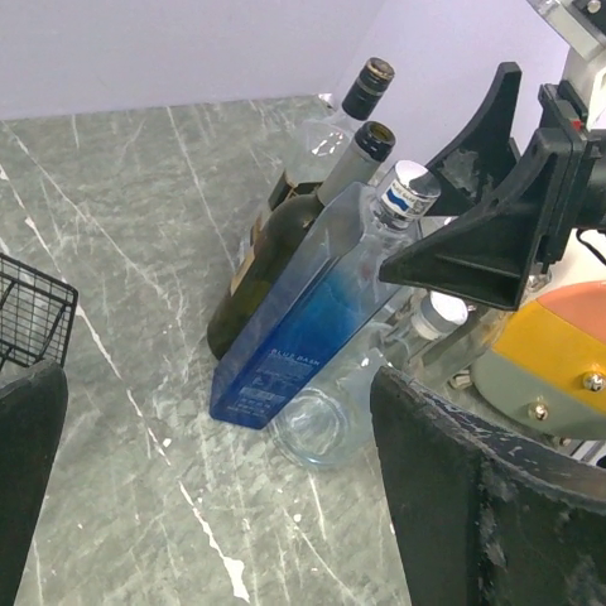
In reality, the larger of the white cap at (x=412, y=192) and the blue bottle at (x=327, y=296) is the blue bottle.
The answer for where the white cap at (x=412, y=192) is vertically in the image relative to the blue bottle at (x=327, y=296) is up.
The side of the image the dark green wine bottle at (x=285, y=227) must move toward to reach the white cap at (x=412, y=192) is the right.
